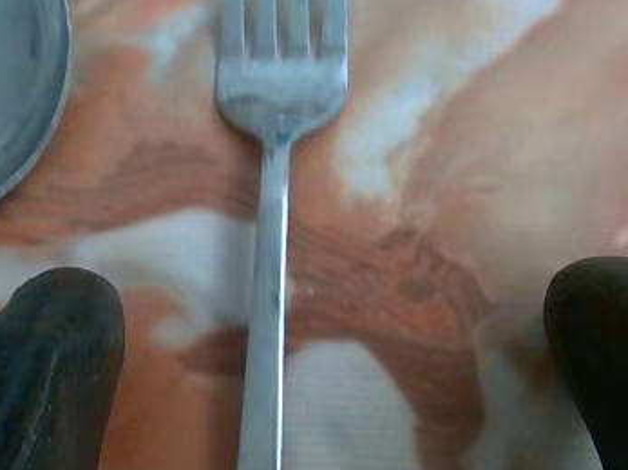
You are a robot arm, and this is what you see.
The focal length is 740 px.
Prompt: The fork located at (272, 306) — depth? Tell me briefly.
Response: It's 0.106 m away.

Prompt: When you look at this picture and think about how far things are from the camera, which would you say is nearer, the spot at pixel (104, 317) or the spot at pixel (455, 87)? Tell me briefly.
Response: Going with the spot at pixel (104, 317).

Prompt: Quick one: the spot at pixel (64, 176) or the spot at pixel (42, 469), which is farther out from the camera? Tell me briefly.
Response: I think the spot at pixel (64, 176).

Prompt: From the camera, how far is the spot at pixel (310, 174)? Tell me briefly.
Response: 0.121 m.

